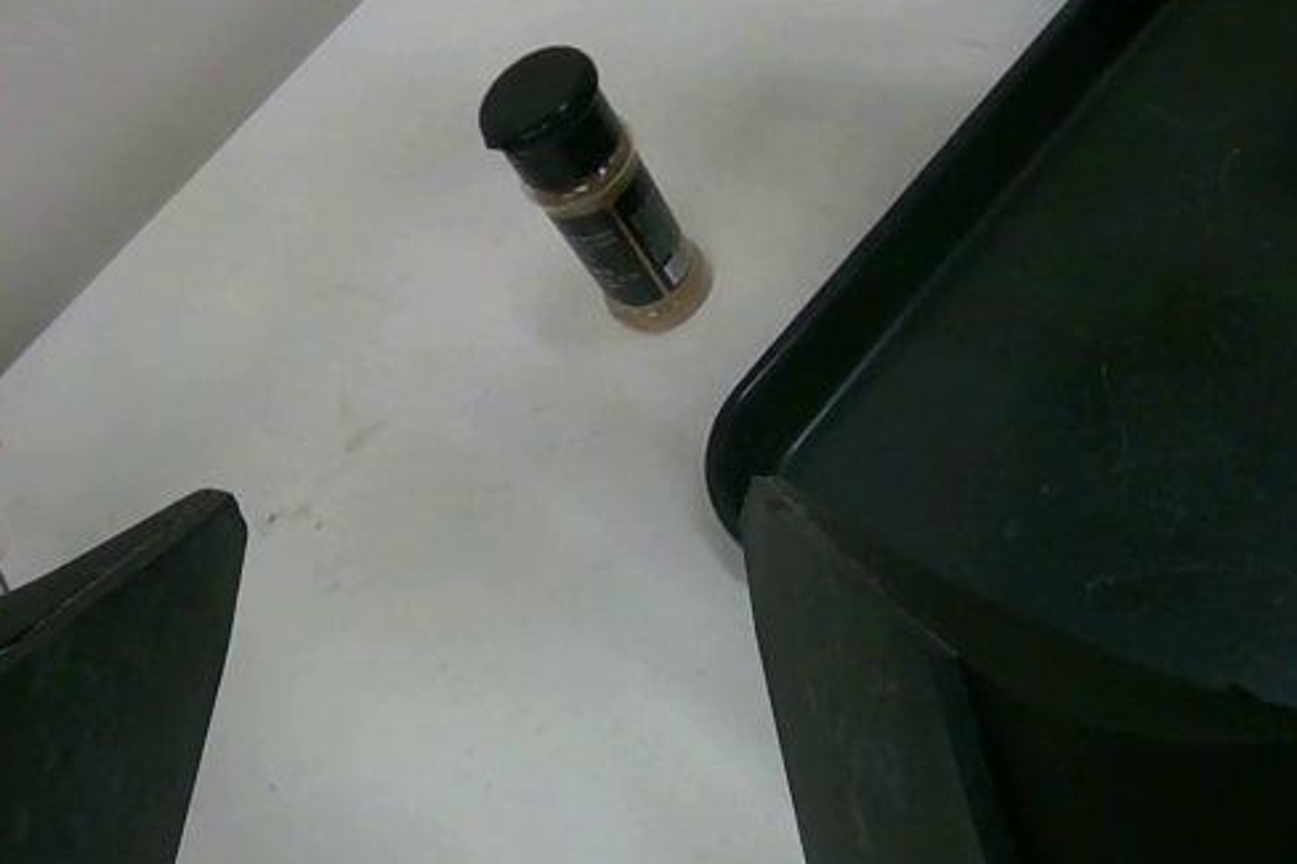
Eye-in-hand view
How wide does the bottle at (548, 115) measure? 1.4 inches
From this vantage point, how far off is the bottle at (548, 115)? 12.4 inches
